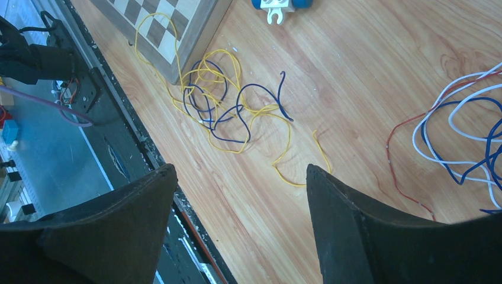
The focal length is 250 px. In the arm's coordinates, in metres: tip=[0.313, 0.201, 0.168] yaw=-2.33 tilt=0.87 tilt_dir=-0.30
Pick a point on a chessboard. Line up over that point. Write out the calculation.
Chessboard: at (196, 15)
Spot straight below the gripper: (311, 141)
Offset right in the picture: about -0.137 m
Offset up in the picture: about 0.153 m
Picture right, in the arm's axes = (cos(yaw), sin(yaw)) = (cos(-2.33), sin(-2.33)) = (-0.688, -0.725)
Picture up, in the arm's axes = (-sin(yaw), cos(yaw)) = (0.725, -0.688)
Move = offset right * picture right + offset up * picture up = -0.137 * (-0.688, -0.725) + 0.153 * (0.725, -0.688) = (0.205, -0.006) m
Goal = tip + move = (0.313, 0.201) + (0.205, -0.006) = (0.518, 0.195) m
Length of the move = sqrt(0.205^2 + (-0.006)^2) = 0.205 m
Lined up before the move (within 0.02 m)? 0.205 >= 0.02, so no
